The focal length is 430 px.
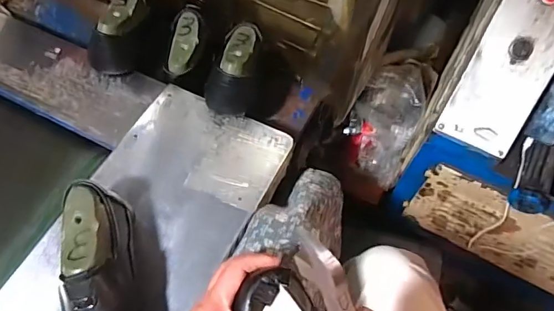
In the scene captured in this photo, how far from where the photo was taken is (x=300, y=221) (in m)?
0.536

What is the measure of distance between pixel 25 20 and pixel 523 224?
3.496 ft

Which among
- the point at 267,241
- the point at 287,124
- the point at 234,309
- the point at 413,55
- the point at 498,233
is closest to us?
the point at 234,309

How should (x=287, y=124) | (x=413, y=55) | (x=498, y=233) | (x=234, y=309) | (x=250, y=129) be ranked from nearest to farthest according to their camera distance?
(x=234, y=309)
(x=250, y=129)
(x=287, y=124)
(x=498, y=233)
(x=413, y=55)

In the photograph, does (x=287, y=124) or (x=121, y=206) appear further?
(x=287, y=124)

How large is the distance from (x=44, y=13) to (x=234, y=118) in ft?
1.648

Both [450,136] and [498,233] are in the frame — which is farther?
[498,233]

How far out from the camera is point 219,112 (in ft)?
2.010

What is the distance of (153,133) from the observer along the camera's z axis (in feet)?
2.082

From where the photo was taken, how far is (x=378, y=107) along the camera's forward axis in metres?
1.020

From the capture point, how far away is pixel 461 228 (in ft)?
3.214

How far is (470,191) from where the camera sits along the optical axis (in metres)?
0.845

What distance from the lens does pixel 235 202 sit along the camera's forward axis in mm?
579

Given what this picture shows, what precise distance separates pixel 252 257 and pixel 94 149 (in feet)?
1.155

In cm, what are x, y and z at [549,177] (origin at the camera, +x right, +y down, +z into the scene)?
(49.0, 3.9, 77.7)

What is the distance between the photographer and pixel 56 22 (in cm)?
84.7

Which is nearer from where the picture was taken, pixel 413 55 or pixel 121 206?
pixel 121 206

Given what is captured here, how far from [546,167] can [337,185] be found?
1.304 feet

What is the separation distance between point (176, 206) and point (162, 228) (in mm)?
34

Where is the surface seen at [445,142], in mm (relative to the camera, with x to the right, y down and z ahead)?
(308, -24, 791)

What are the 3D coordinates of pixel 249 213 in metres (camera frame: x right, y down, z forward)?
(-0.036, 0.075, 0.563)

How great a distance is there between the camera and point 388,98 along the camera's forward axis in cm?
104.1

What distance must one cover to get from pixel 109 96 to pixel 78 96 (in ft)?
0.152
